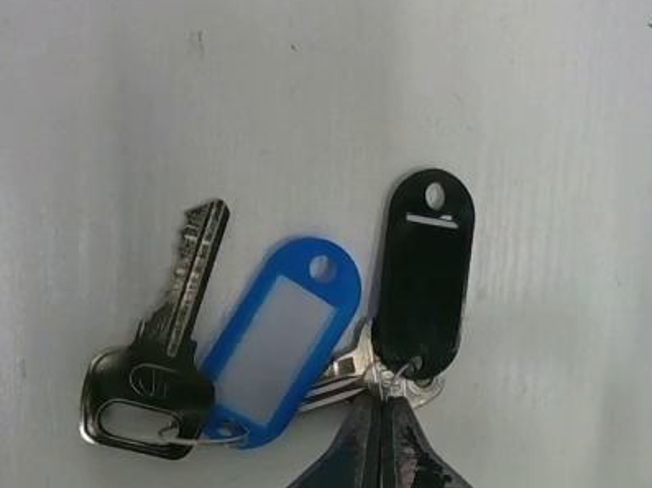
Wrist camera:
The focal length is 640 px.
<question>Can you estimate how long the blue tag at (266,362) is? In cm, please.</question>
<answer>4.8cm</answer>
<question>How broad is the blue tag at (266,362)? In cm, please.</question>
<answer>2.3cm</answer>
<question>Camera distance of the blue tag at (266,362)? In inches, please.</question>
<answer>5.4in</answer>
